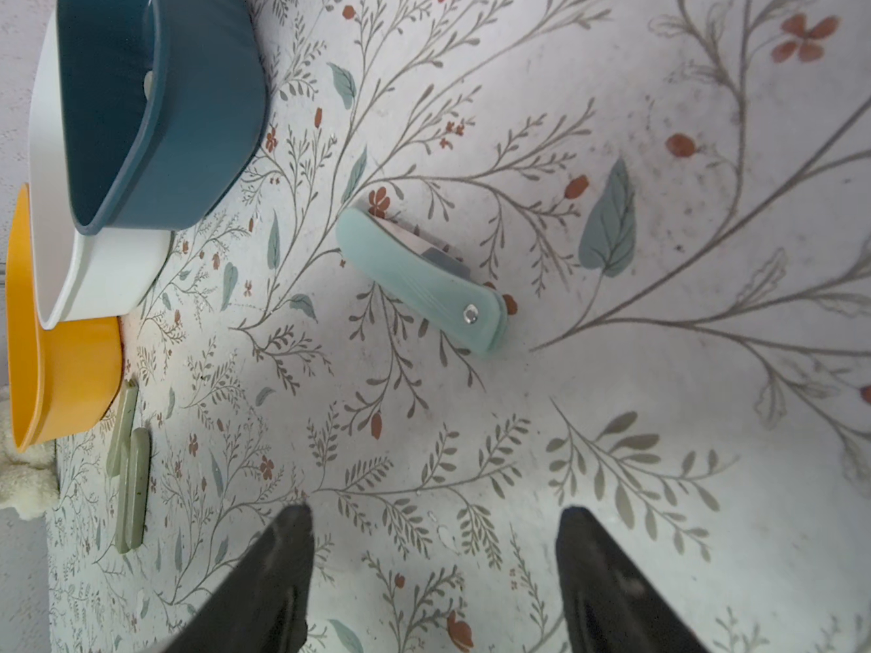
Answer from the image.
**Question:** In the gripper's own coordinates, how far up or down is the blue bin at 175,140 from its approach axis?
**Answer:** 4.7 centimeters up

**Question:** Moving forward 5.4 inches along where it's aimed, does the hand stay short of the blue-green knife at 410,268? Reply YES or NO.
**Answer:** NO

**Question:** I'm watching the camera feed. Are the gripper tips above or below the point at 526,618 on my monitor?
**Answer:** Above

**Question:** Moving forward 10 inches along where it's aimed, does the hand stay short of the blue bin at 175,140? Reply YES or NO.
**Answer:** NO

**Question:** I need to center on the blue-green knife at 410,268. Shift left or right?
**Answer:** Left

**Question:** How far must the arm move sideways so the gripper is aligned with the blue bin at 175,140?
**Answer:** 13.9 centimeters left

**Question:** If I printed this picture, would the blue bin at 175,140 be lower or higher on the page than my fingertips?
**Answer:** Higher

